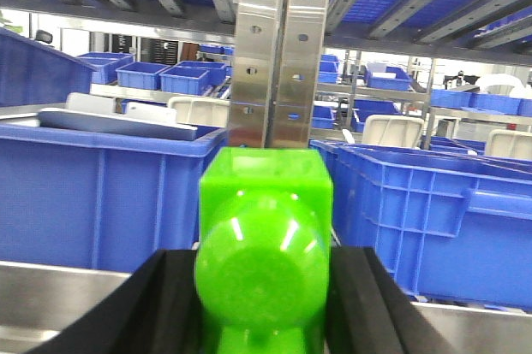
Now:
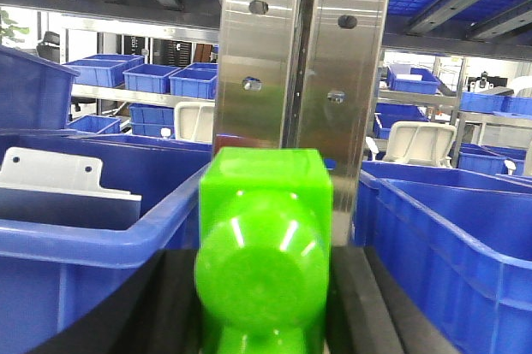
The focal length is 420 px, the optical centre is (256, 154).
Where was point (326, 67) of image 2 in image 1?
[292, 62]
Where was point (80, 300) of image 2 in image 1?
[169, 176]
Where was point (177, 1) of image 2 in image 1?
[182, 10]
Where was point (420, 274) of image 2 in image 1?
[355, 195]
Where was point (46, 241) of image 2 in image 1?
[156, 144]
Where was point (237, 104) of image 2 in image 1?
[243, 82]
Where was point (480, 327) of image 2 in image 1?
[376, 206]
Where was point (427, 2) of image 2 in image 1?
[379, 14]
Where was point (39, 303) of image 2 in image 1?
[148, 178]
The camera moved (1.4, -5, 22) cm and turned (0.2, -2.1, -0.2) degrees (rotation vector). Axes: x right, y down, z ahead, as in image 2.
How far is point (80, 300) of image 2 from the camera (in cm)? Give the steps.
Same point in image 1: (169, 176)
Lens distortion: small
Corrected for the turn = (169, 176) rotated by (-0.2, 2.1, 0.2) degrees = (185, 177)
Disparity in y = 177 - 300 = -123 px
Pixels from centre = 177 - 154 = 23 px
Depth = (focal length * move down - pixels from centre * move ahead) / disparity = (420 * (-5) - 23 * 22) / (-123) = (-2100 - 506) / (-123) = -2606 / (-123) = 21.2 cm
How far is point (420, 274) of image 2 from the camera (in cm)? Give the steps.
Same point in image 1: (355, 195)
Lens distortion: small
Corrected for the turn = (355, 195) rotated by (-0.2, 2.1, 0.2) degrees = (371, 197)
Disparity in y = 197 - 274 = -77 px
Pixels from centre = 197 - 154 = 43 px
Depth = (focal length * move down - pixels from centre * move ahead) / disparity = (420 * (-5) - 43 * 22) / (-77) = (-2100 - 946) / (-77) = -3046 / (-77) = 39.6 cm
